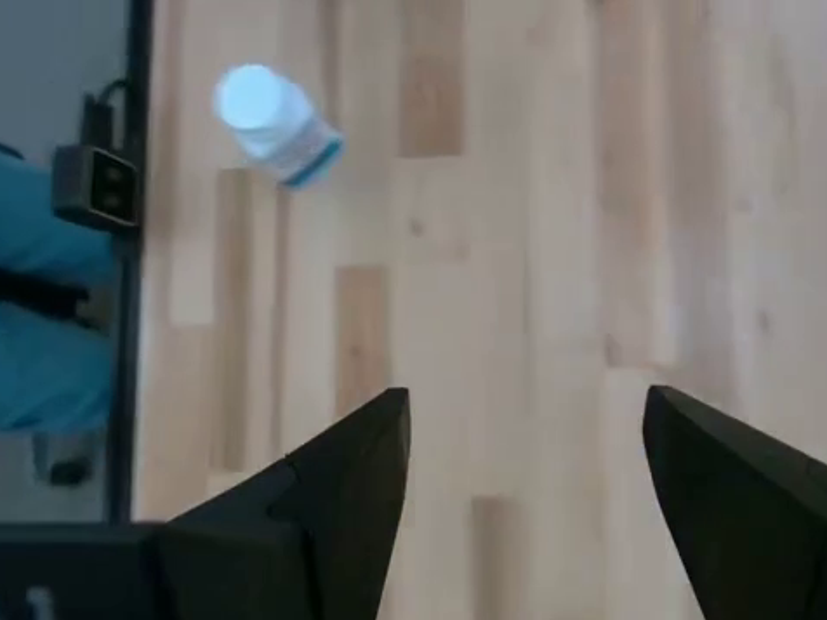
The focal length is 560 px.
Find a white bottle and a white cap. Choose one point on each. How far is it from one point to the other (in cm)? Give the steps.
White bottle: pixel (291, 141), depth ≈ 33.5 cm
White cap: pixel (264, 106), depth ≈ 31.0 cm
Gap across the image ≈ 1.3 cm
Depth gap = 33.5 - 31.0 = 2.5 cm
Straight-line distance = √(gap across the image² + depth gap²) = √(1.3² + 2.5²) = 2.8 cm
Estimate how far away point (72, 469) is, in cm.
104.0
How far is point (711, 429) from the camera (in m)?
0.08
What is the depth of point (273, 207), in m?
0.39
